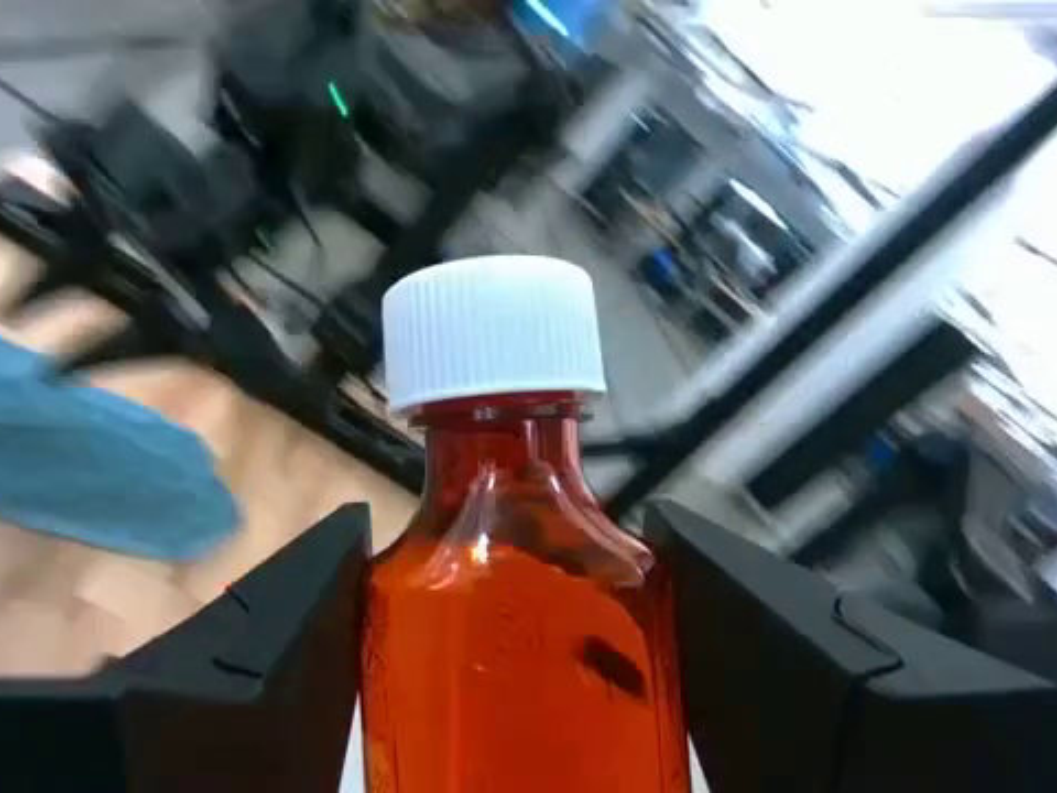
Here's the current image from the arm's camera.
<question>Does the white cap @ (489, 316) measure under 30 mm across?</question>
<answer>yep</answer>
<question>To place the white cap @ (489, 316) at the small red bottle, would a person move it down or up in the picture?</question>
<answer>down</answer>
